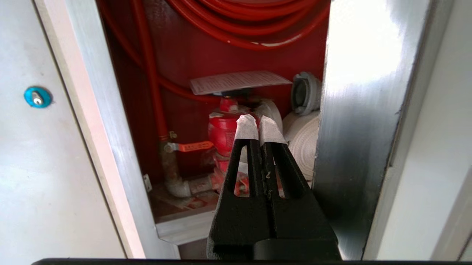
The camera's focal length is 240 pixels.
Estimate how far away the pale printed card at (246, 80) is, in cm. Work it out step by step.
Physical size ≈ 20.2 cm
Edge pixels: (190, 87), (280, 76)
Size in pixels = sqrt((280 - 190)^2 + (87 - 76)^2) = 91 px
Distance = focal length * physical size / size in pixels = 240 * 20.2 / 91 = 53.3 cm
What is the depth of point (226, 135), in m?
0.526
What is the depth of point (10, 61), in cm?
50.9
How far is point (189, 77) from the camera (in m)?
0.580
